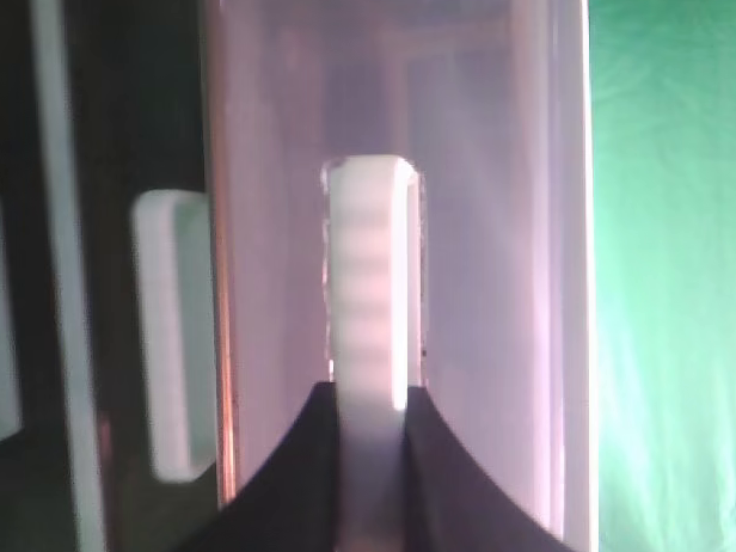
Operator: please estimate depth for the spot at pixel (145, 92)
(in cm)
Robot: Approx. 22.2 cm
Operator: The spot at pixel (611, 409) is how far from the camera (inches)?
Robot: Approx. 15.7 in
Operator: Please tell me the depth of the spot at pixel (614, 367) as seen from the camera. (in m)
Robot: Approx. 0.397 m
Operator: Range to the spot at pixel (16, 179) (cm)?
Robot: Approx. 23.5 cm
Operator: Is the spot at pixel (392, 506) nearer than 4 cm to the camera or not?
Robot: No
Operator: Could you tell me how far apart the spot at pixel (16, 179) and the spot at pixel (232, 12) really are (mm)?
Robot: Approx. 110 mm
